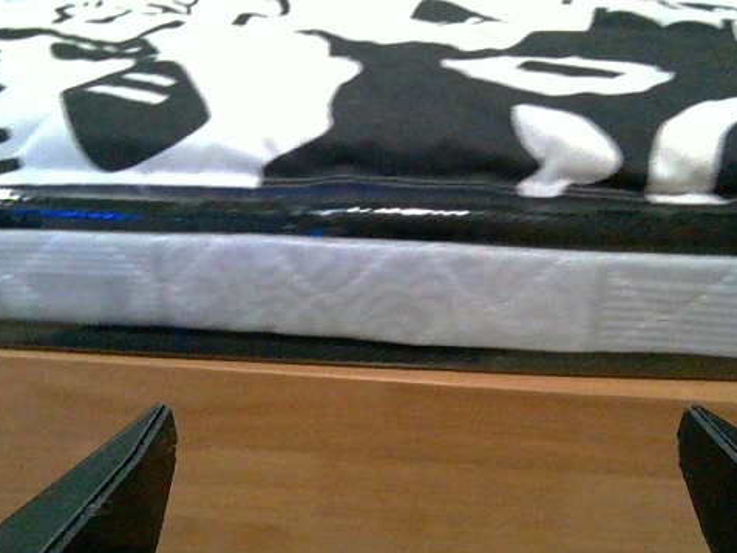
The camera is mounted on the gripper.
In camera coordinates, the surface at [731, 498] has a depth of 8 centimeters.
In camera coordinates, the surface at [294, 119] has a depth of 27 centimeters.
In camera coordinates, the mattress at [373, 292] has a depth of 26 centimeters.
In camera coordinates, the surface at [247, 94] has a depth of 29 centimeters.
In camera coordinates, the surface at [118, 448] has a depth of 8 centimeters.
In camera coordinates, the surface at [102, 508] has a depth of 7 centimeters.
